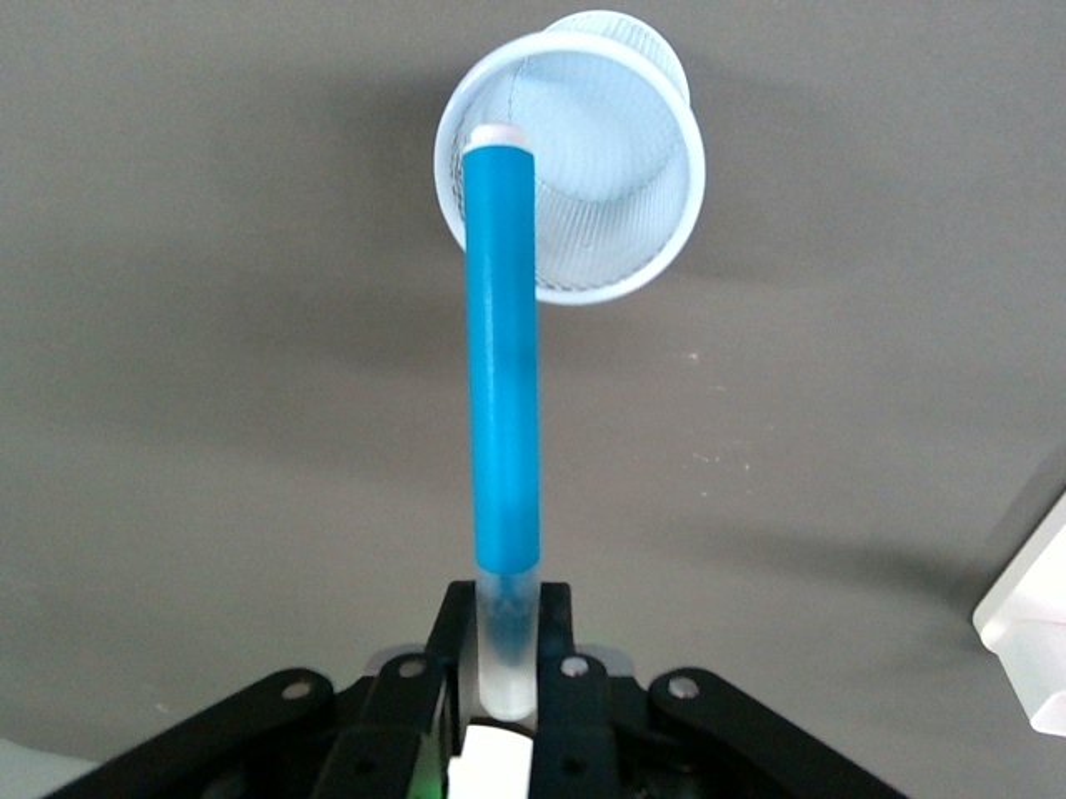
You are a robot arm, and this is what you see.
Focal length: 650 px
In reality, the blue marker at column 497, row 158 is 1.3 cm wide.
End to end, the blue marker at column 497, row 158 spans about 12.6 cm.
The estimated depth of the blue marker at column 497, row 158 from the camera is 11.8 cm.
